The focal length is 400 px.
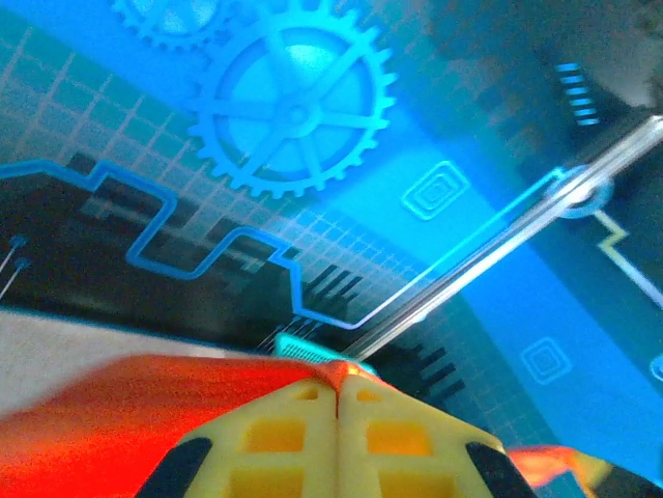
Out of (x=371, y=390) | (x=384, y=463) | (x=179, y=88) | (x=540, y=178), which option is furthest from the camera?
(x=540, y=178)

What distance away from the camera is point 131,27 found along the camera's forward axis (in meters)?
0.411

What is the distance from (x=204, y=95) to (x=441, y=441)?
0.506m

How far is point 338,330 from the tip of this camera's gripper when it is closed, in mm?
938

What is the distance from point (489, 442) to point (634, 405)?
0.843 m

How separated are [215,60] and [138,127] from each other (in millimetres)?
125

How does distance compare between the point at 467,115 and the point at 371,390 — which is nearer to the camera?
the point at 371,390

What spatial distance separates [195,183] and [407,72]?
0.335m

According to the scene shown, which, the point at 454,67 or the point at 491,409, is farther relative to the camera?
the point at 491,409

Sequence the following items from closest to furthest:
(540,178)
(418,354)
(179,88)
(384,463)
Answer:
(384,463), (179,88), (540,178), (418,354)

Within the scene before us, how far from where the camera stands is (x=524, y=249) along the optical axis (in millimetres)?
903

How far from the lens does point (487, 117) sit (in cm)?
66.8

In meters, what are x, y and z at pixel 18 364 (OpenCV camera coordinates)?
(-0.435, 0.161, 0.553)

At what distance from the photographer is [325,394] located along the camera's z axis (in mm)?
78

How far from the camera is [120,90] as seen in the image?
17.74 inches

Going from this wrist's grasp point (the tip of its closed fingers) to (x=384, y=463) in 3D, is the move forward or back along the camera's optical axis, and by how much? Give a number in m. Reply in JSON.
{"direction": "back", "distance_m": 0.035}

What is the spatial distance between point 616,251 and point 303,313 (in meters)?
0.651

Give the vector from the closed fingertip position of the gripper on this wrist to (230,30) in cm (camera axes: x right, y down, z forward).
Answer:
(-11.3, -27.6, 35.1)

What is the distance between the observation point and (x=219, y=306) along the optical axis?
2.582 ft

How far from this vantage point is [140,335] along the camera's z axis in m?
0.730

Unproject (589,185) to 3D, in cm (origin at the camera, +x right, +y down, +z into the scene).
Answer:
(53.9, -13.2, 83.3)

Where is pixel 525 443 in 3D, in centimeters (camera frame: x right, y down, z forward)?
(38.2, 38.3, 78.6)

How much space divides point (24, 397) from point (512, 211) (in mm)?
928

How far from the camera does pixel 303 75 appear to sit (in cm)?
51.0

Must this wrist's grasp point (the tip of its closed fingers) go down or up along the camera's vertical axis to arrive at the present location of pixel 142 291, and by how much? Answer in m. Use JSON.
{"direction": "down", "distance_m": 0.038}

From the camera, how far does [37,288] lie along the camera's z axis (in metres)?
0.604
